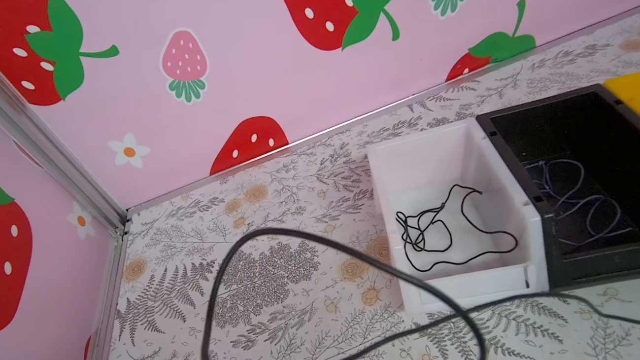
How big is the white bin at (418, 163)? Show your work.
Real span ≈ 18.4 cm
Opposite edges: (437, 128), (482, 302)
Apparent span = sqrt((482 - 437)^2 + (302 - 128)^2) = 180 px
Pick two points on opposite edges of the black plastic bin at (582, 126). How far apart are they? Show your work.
Real span ≈ 18.4 cm
Opposite edges: (581, 88), (631, 278)
Apparent span = sqrt((631 - 581)^2 + (278 - 88)^2) = 196 px
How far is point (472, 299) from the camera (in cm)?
30.2
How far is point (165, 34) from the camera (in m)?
0.457
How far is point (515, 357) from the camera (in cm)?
28.6
